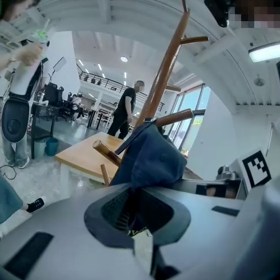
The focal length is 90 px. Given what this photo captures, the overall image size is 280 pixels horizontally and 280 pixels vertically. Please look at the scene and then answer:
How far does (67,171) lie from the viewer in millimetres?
356

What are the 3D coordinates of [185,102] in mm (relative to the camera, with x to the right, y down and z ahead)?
(2793, -2299, 4818)

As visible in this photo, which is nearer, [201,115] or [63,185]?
[63,185]

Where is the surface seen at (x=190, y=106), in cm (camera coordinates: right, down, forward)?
(278.7, -184.0, 429.6)

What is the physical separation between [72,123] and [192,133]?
5.208 meters

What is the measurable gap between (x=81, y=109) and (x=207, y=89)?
6057 millimetres

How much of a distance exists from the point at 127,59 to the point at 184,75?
3.940 meters

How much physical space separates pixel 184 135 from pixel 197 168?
1.965m

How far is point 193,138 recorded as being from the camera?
3667 mm

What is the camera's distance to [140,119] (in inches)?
7.20

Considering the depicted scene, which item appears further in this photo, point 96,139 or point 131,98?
point 131,98

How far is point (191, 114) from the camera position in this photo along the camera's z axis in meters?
0.124

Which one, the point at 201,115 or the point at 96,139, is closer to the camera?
the point at 96,139

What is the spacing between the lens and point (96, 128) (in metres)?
3.377

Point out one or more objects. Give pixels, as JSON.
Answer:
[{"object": "cap", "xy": [151, 159]}]

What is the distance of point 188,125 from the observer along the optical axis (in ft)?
13.240

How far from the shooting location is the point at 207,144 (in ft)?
8.615

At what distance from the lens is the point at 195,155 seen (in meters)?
3.013
